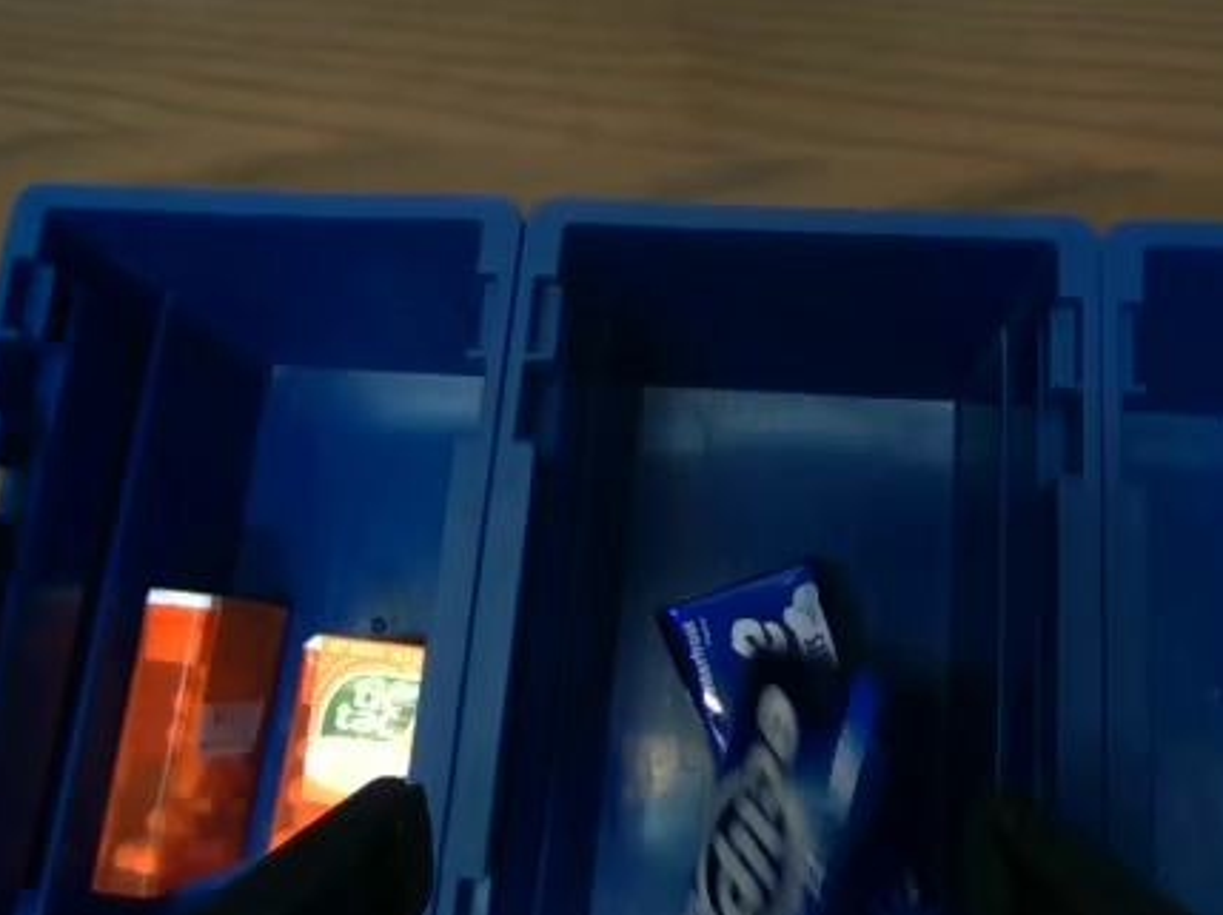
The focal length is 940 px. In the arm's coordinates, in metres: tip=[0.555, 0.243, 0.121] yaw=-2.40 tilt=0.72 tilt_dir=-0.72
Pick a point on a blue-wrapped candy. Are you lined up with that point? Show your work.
Blue-wrapped candy: at (756, 733)
Spot straight below the gripper: (748, 751)
Offset right in the image ≈ 0.001 m
Offset up in the image ≈ 0.004 m
Image right, in the arm's axes = (cos(yaw), sin(yaw)) = (cos(-2.40), sin(-2.40)) = (-0.737, -0.675)
Image up, in the arm's axes = (-sin(yaw), cos(yaw)) = (0.675, -0.737)
Move = offset right × image right + offset up × image up = 0.001 × (-0.737, -0.675) + 0.004 × (0.675, -0.737) = (0.002, -0.004) m
Target = tip + move = (0.555, 0.243) + (0.002, -0.004) = (0.557, 0.239) m
Distance to move = √(0.002² + (-0.004)²) = 0.004 m
Lined up (within 0.02 m)? 0.004 < 0.02, so yes
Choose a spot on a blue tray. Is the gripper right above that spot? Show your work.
Blue tray: at (257, 212)
Spot straight below the gripper: (748, 751)
Offset right in the image ≈ -0.093 m
Offset up in the image ≈ 0.096 m
Image right, in the arm's axes = (cos(yaw), sin(yaw)) = (cos(-2.40), sin(-2.40)) = (-0.737, -0.675)
Image up, in the arm's axes = (-sin(yaw), cos(yaw)) = (0.675, -0.737)
Move = offset right × image right + offset up × image up = -0.093 × (-0.737, -0.675) + 0.096 × (0.675, -0.737) = (0.133, -0.008) m
Target = tip + move = (0.555, 0.243) + (0.133, -0.008) = (0.688, 0.235) m
Distance to move = √(0.133² + (-0.008)²) = 0.133 m
Lined up (within 0.02 m)? 0.133 ≥ 0.02, so no
